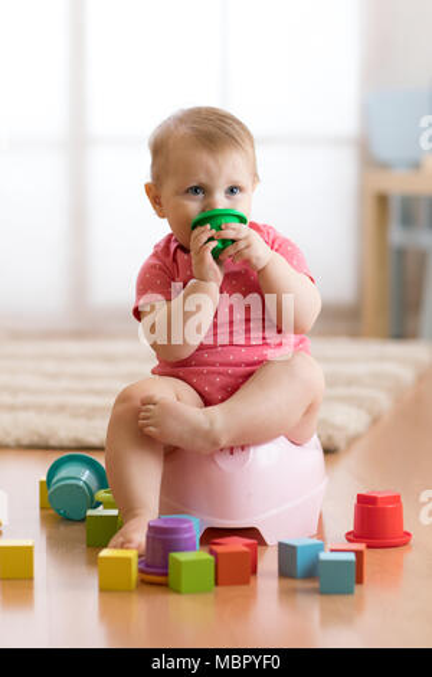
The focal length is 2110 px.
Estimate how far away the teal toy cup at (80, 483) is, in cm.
252.6
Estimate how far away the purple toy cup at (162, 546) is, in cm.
222.8
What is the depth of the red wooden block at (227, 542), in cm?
227.6
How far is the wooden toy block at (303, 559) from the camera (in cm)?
226.3
